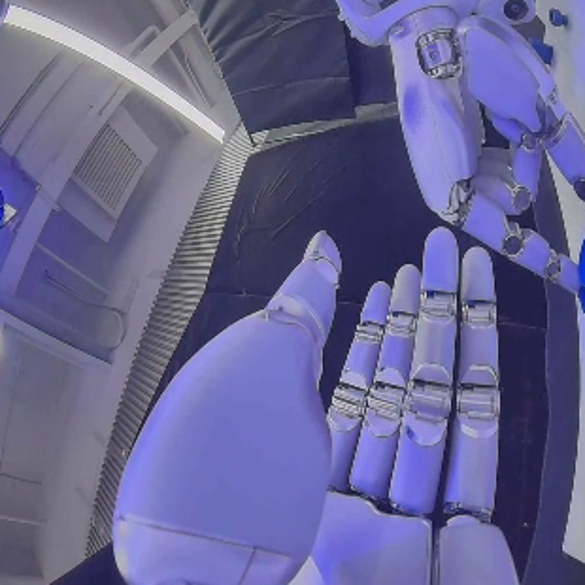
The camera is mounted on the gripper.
what is distance of point (121,187) to the camera
No need to be exact. Tell me briefly. Approximately 158 centimeters.
what is distance of point (363,251) to the camera
No need to be exact. Tell me briefly. Approximately 81 centimeters.
what is distance of point (114,276) to the camera
No need to be exact. Tell me briefly. Approximately 150 centimeters.
what is distance of point (299,144) to the camera
No need to be exact. Tell me briefly. Approximately 123 centimeters.
what is distance of point (95,167) to the camera
No need to be exact. Tell me briefly. Approximately 142 centimeters.
what is distance of point (168,319) to the camera
No need to be exact. Tell me briefly. Approximately 131 centimeters.
Find the depth of point (202,217). No need to be exact. Tell me briefly. About 152 centimeters.
Let me check the distance from point (202,217) to point (114,276). No need to be exact. Answer in a sentence. My estimate is 70 centimeters.
